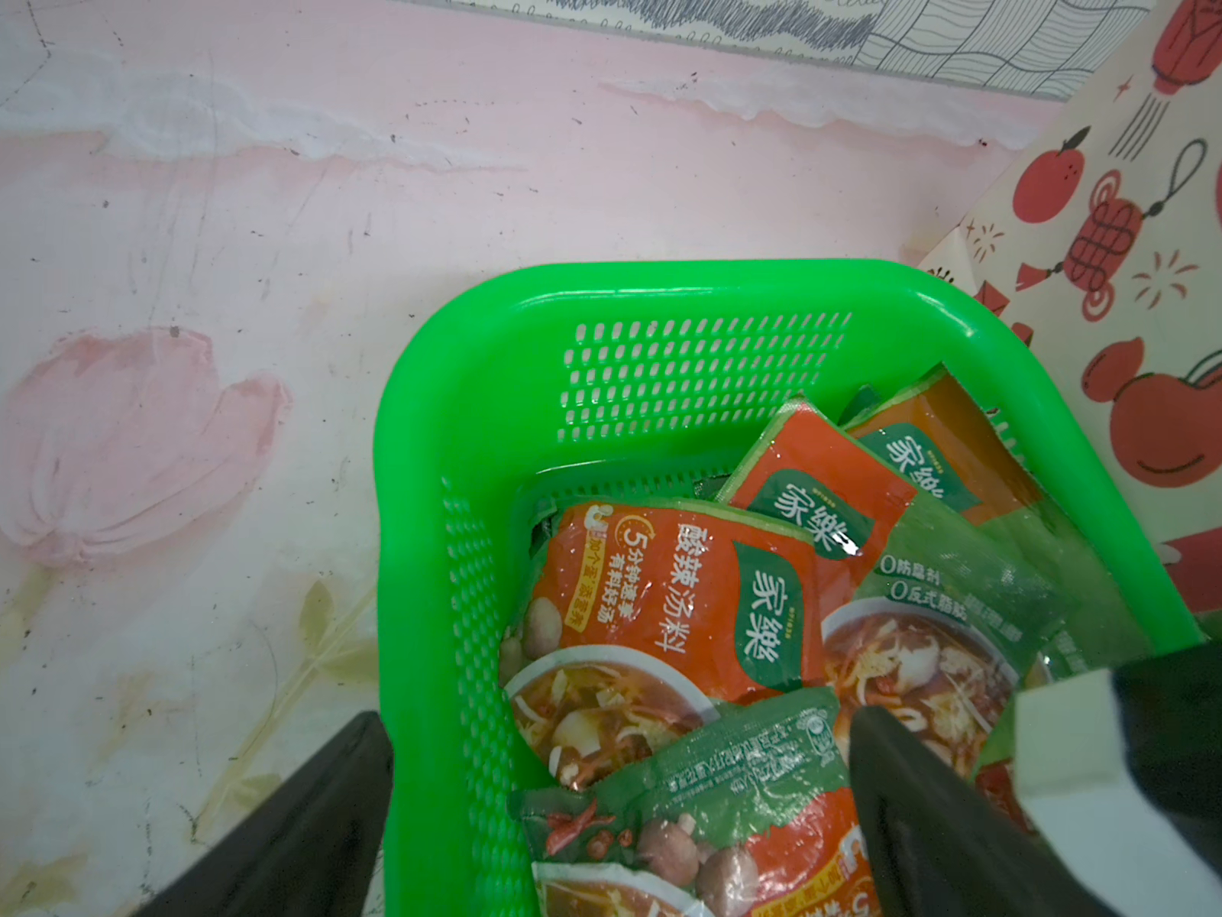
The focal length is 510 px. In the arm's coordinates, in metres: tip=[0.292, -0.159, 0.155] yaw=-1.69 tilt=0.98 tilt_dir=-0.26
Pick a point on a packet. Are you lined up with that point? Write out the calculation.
Packet: at (667, 622)
Going straight down, the gripper lands at: (566, 739)
Error right in the picture ≈ 0.032 m
Error up in the picture ≈ 0.035 m
Picture right, in the arm's axes = (cos(yaw), sin(yaw)) = (cos(-1.69), sin(-1.69)) = (-0.119, -0.993)
Picture up, in the arm's axes = (-sin(yaw), cos(yaw)) = (0.993, -0.119)
Move = error right × picture right + error up × picture up = 0.032 × (-0.119, -0.993) + 0.035 × (0.993, -0.119) = (0.031, -0.036) m
Target = tip + move = (0.292, -0.159) + (0.031, -0.036) = (0.323, -0.195) m
Distance to move = √(0.031² + (-0.036)²) = 0.048 m
Lined up (within 0.02 m)? 0.048 ≥ 0.02, so no
